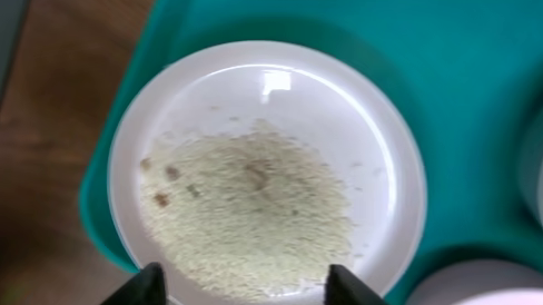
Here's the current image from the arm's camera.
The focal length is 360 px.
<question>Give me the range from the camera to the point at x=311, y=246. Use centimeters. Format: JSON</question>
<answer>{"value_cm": 23.2}</answer>
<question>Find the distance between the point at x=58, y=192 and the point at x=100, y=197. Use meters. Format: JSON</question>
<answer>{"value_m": 0.042}</answer>
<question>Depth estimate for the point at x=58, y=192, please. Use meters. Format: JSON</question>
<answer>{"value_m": 0.251}</answer>
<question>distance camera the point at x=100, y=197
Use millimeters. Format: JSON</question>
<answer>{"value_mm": 237}</answer>
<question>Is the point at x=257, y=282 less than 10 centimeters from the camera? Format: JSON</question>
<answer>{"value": false}</answer>
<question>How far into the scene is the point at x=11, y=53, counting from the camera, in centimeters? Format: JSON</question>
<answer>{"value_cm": 22.4}</answer>
